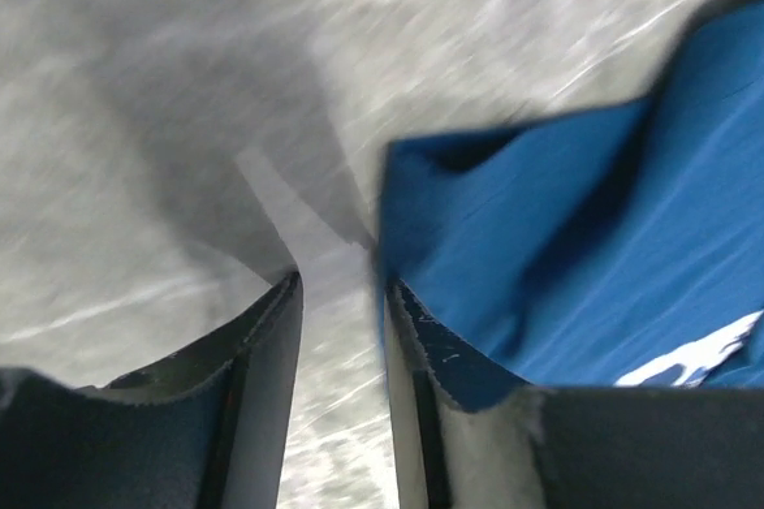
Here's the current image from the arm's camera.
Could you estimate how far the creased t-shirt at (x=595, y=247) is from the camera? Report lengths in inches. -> about 6.3 inches
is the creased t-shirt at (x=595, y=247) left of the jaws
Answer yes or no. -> no
